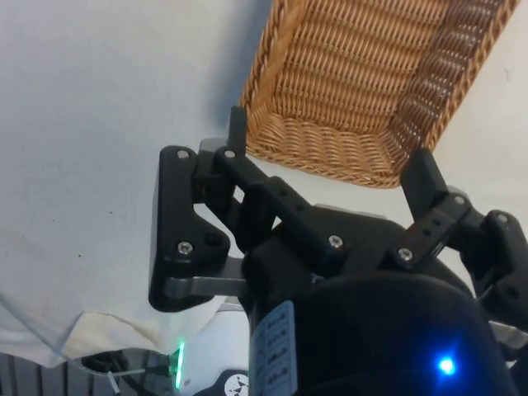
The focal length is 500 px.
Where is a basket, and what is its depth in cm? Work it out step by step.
Location: (362, 75)
Edges: (242, 94), (465, 94)
Size in pixels = 465 - 242 = 223 px
True size ≈ 19.8 cm
Distance from the camera = focal length · true size / size in pixels = 500 · 19.8 / 223 = 44.4 cm
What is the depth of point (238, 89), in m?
0.512
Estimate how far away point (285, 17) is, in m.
0.414
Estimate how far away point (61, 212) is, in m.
0.604
